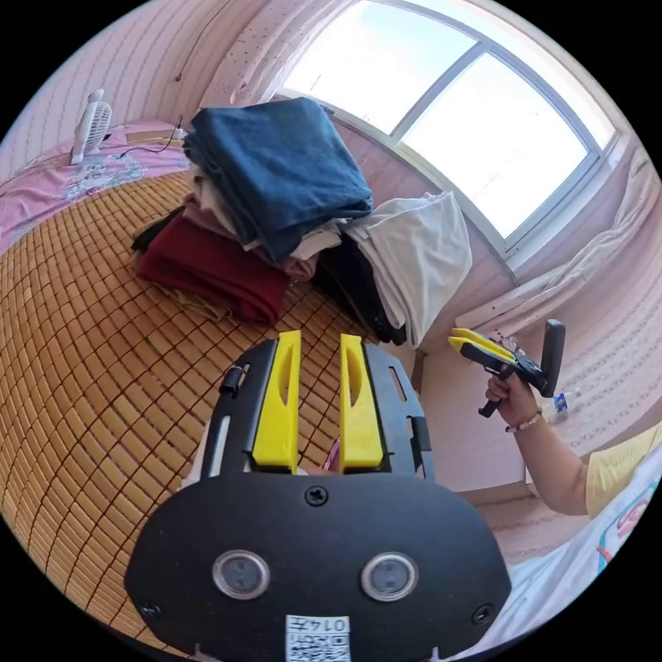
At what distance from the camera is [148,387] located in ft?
0.660

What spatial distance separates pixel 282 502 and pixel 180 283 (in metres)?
0.345

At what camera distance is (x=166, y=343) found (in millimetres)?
244

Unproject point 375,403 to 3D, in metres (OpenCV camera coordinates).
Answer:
(0.018, 0.029, 0.079)

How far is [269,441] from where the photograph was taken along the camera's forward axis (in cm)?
6.3

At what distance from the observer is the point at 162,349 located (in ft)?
0.774

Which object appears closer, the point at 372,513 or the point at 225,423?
the point at 372,513

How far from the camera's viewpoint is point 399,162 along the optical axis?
760mm

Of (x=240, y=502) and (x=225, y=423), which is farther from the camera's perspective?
(x=225, y=423)

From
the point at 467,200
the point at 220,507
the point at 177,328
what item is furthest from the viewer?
the point at 467,200

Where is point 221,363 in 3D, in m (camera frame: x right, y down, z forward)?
(-0.161, 0.047, 0.279)

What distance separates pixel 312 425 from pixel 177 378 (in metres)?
0.213

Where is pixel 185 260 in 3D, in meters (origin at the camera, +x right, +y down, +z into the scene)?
(-0.219, -0.107, 0.260)

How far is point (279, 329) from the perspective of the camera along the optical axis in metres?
0.370

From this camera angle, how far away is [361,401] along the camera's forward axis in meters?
0.079

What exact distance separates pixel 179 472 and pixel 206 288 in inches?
10.50

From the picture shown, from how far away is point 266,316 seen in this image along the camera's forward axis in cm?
33.8

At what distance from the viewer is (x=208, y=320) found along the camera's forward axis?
0.985 ft

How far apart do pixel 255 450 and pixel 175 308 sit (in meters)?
0.320

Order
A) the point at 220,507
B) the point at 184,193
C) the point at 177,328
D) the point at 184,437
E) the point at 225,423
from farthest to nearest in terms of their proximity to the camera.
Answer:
the point at 184,193
the point at 177,328
the point at 184,437
the point at 225,423
the point at 220,507

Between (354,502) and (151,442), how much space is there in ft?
0.897

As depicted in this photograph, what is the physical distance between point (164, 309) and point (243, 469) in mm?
325

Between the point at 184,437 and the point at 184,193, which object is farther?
the point at 184,193
